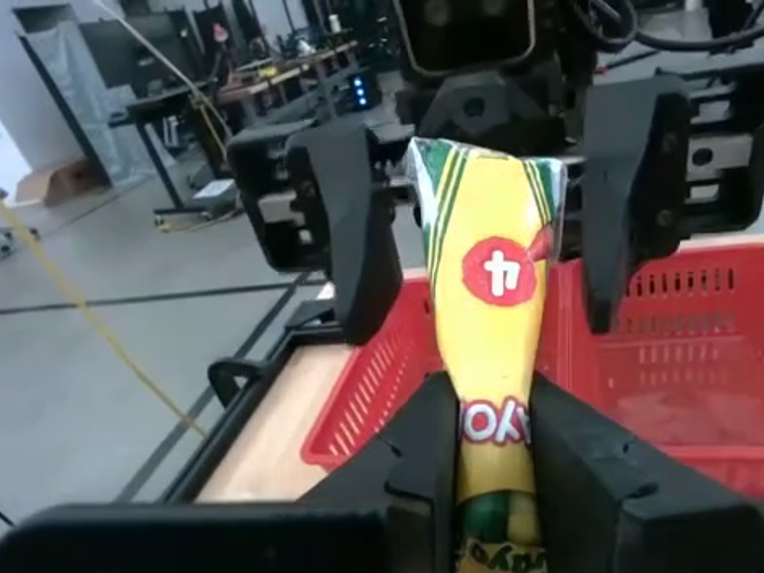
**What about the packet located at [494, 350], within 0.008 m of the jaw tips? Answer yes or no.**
no

